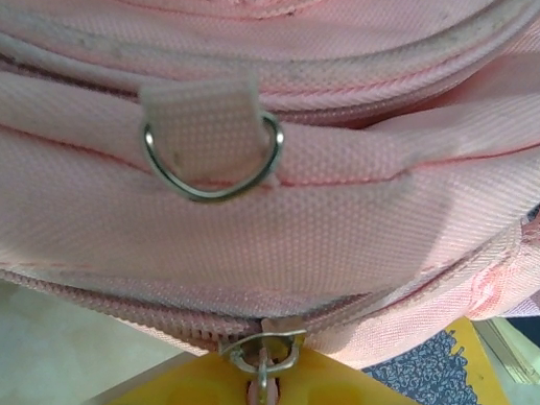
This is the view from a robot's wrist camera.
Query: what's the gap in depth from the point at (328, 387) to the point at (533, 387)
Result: Around 8.2 in.
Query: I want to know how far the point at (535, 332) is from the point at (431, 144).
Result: Around 9.7 in.
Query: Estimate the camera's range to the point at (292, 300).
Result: Around 2.8 in.
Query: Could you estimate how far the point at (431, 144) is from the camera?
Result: Around 2.7 in.
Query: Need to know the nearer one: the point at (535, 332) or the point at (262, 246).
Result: The point at (262, 246).
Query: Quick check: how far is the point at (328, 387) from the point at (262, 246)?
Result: Around 1.2 in.
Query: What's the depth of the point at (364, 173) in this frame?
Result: Around 2.5 in.
